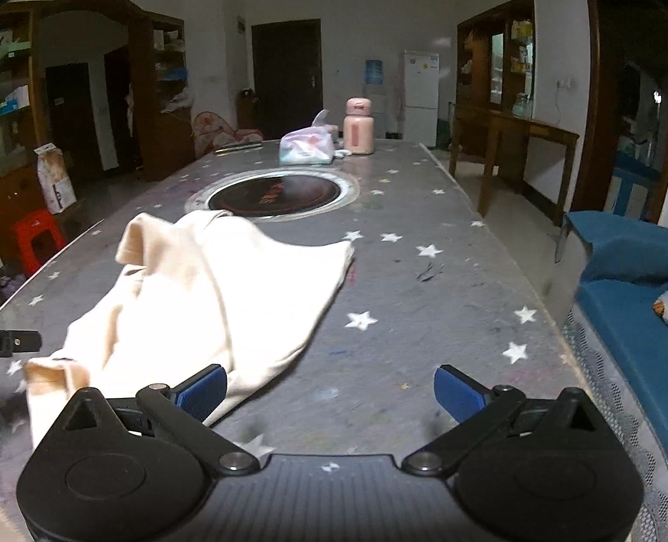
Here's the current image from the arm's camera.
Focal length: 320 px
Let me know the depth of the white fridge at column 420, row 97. 3801 mm
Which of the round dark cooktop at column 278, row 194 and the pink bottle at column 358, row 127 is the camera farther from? the pink bottle
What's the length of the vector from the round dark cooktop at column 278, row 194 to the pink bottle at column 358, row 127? 345 mm
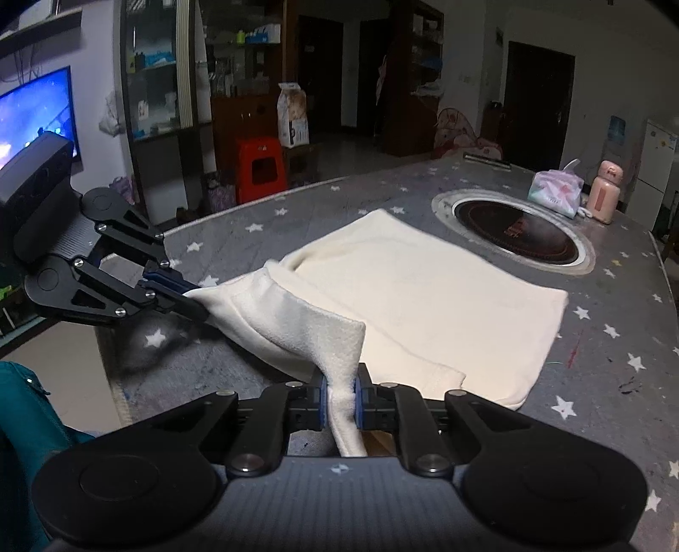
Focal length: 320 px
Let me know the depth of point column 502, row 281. 317 mm
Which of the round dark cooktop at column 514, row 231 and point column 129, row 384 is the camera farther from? the round dark cooktop at column 514, row 231
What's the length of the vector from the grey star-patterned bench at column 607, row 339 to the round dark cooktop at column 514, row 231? 260 mm
